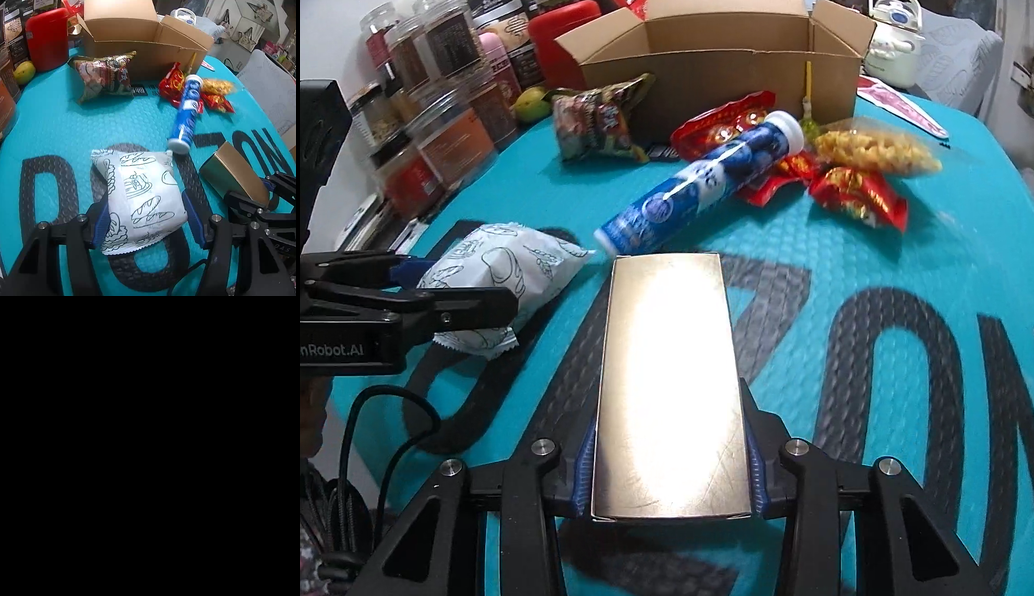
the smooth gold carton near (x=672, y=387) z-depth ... 9 centimetres
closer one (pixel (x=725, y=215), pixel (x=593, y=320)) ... Pixel (x=593, y=320)
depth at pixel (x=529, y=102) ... 35 centimetres
